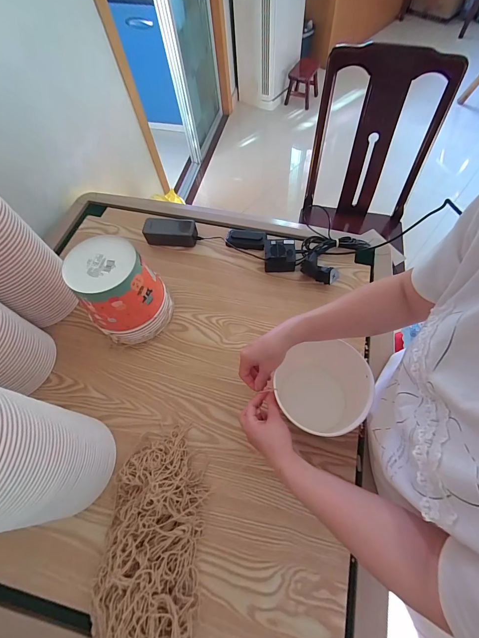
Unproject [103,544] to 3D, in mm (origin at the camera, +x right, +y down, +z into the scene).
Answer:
(-221, 368, 541)

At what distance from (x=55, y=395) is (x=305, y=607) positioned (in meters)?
0.583

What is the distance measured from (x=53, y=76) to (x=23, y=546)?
1.580 m

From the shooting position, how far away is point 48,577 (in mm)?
532

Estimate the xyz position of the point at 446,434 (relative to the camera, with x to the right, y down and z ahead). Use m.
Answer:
(0.198, 0.108, 0.281)

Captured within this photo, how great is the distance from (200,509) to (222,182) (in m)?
1.974

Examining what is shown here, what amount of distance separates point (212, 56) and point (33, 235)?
2.226 m

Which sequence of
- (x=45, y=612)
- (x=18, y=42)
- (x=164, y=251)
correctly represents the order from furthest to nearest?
(x=18, y=42) > (x=164, y=251) > (x=45, y=612)

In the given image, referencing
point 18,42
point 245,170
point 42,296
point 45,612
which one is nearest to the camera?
point 45,612

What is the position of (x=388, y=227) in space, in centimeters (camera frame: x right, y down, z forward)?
(66.4, -41.5, 127.6)

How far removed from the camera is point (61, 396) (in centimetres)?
65.4

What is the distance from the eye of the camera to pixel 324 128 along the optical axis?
106.6 cm

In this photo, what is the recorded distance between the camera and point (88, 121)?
1.379m

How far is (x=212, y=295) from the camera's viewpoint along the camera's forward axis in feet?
2.419

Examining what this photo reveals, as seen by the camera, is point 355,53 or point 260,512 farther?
point 355,53

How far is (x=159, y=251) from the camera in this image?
804 mm

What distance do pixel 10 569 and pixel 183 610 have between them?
0.289m

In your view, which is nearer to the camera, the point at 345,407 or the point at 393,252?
the point at 345,407

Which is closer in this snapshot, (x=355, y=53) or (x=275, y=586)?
(x=275, y=586)

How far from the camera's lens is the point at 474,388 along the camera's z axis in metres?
0.262

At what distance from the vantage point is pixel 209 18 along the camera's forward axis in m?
1.882

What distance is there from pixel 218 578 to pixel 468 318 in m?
0.536

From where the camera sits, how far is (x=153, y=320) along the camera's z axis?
0.662 m
